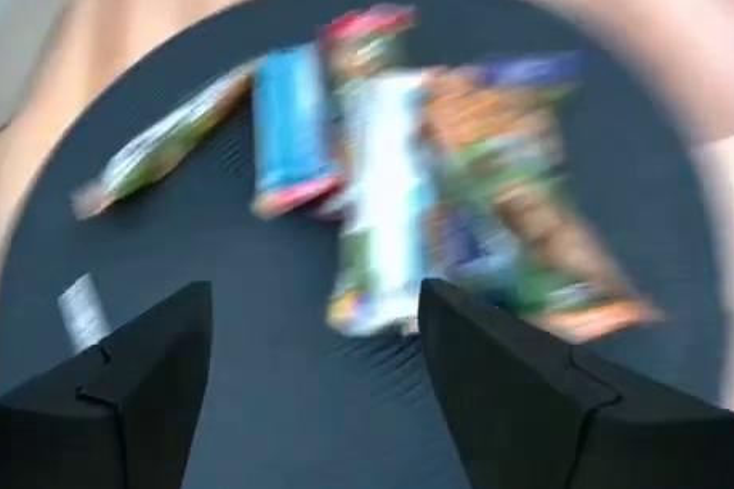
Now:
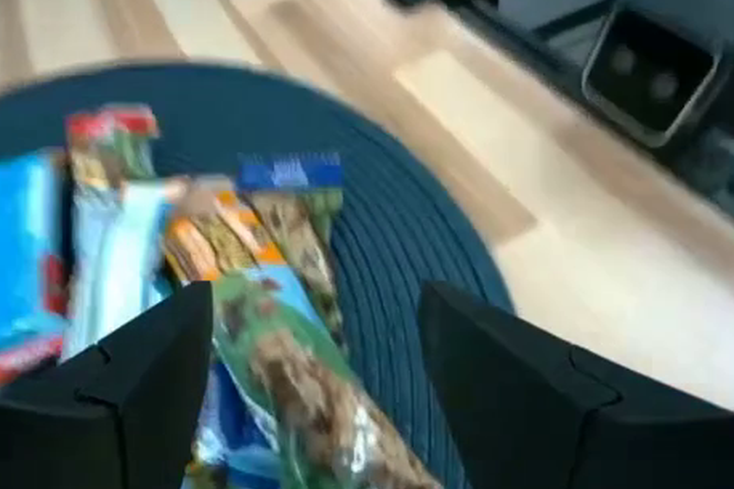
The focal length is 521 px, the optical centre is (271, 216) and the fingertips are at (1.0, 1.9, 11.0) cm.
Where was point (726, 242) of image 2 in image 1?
out of view
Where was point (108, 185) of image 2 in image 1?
[367, 72]
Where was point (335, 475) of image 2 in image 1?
[551, 273]
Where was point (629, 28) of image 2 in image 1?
out of view
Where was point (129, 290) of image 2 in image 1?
[390, 153]
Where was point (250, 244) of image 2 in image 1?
[493, 120]
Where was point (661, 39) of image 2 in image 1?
out of view
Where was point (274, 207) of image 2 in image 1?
[511, 94]
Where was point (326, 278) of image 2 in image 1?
[556, 148]
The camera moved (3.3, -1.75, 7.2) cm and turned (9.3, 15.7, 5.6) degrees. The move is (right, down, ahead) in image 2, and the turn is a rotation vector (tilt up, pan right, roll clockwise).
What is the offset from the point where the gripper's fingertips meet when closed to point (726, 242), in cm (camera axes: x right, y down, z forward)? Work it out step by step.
Match in image 1: out of view, so can't triangulate
Depth ≈ 18.6 cm
Right of the camera ≈ 16.5 cm
Down from the camera ≈ 1.0 cm
Offset = (right, down, depth) − fingertips = (16.5, 1.0, 18.6) − (1.0, 1.9, 11.0) = (15.5, -0.9, 7.6) cm
Between the fingers? no
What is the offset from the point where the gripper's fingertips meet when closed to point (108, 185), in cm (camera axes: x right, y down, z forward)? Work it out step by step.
Match in image 1: (367, 72)
Lens distortion: small
Corrected for the turn = (367, 72) rotated by (-9.3, -15.7, -5.6) degrees = (212, 160)
Shift in x = 212 − 108 = 104 px
Pixels from centre = 212 − 271 = -59 px
Depth = (focal length × move right − pixels from centre × move ahead) / shift = (521 × 3.3 − (-59) × 7.2) / 104 = (1719.3 − (-424.8)) / 104 = 2144.1 / 104 = 20.6 cm
Right of the camera = (x − centre x) × depth / focal length = (108 − 271) × 20.6 / 521 = -6.4 cm
Down from the camera = (y − centre y) × depth / focal length = (185 − 216) × 20.6 / 521 = -1.2 cm
Offset = (right, down, depth) − fingertips = (-6.4, -1.2, 20.6) − (1.0, 1.9, 11.0) = (-7.4, -3.1, 9.6) cm
Between the fingers? no
